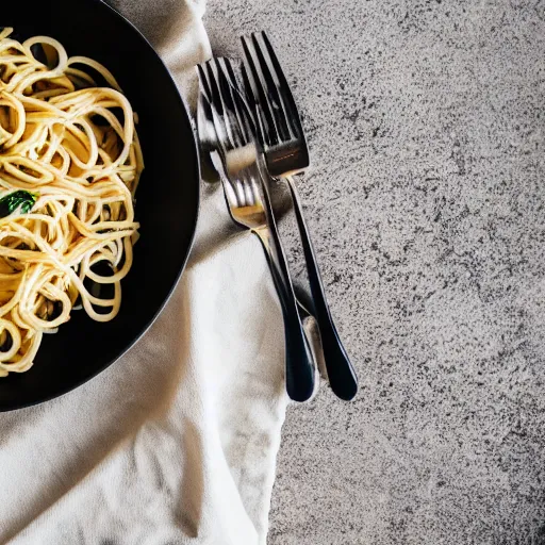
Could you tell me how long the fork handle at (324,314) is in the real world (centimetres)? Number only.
12.4
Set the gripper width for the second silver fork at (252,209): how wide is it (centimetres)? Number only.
2.1
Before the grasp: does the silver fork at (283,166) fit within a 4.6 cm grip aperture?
yes
